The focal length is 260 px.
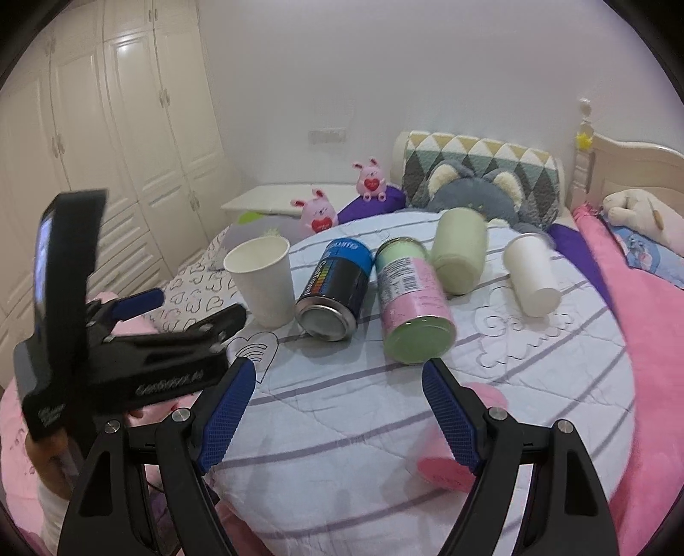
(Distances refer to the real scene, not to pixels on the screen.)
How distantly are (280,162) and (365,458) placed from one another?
173.6 cm

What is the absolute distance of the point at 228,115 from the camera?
5.006 feet

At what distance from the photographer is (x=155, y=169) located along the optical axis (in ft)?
4.31

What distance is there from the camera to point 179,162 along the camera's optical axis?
4.782 feet

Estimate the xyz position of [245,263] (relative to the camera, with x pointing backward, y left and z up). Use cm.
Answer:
(-28.9, 11.0, 1.7)

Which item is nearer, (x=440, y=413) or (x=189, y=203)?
(x=440, y=413)

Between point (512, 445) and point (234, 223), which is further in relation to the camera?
point (234, 223)

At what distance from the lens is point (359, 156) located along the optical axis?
1.32 metres

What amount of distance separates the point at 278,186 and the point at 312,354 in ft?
5.32

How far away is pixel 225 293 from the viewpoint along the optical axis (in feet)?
3.58

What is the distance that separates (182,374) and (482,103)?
4.220 feet

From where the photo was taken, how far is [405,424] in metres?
0.19

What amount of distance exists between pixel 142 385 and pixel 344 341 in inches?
8.25

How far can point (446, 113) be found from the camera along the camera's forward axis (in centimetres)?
95.5

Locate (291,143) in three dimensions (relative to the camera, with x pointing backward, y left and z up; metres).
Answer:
(-1.467, 0.307, 0.836)

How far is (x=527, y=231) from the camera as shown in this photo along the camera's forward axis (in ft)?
2.37

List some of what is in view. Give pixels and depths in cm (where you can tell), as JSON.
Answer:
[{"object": "blue-black can", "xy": [336, 291], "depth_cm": 25.2}, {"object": "pale green cup", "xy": [460, 252], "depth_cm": 28.2}, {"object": "white paper cup", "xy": [263, 284], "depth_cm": 25.5}, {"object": "green-pink can", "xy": [413, 299], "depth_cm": 22.3}, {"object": "wardrobe", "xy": [106, 127]}, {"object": "round quilted table", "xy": [364, 419], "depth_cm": 20.0}]

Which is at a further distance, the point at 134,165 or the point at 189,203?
the point at 189,203
